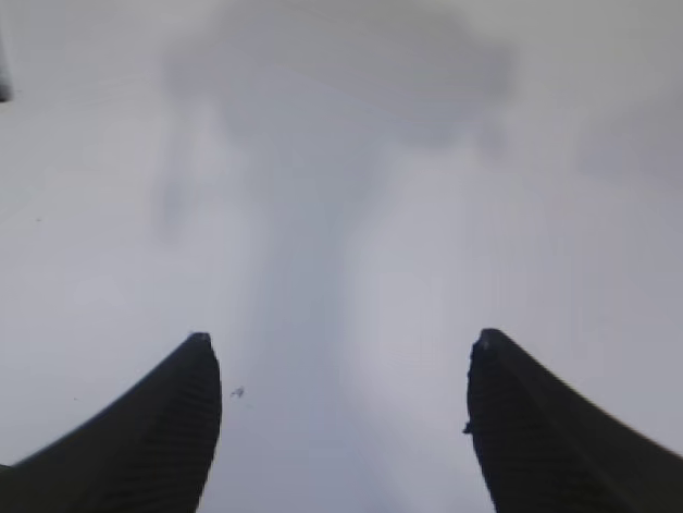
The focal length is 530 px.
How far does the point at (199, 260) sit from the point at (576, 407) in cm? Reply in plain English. About 22.6 centimeters apart.
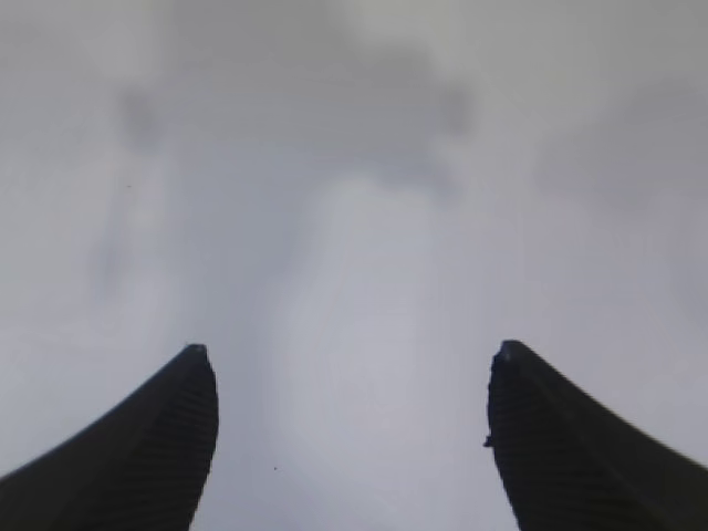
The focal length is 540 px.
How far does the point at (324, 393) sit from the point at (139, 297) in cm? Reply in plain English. About 10.3 centimeters apart.
